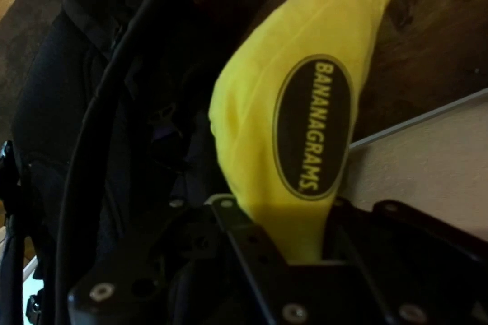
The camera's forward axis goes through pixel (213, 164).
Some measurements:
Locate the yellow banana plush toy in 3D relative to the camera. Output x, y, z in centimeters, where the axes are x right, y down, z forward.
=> [2.6, -2.7, 11.2]
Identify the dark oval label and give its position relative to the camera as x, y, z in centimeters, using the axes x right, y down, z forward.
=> [3.4, -2.2, 11.2]
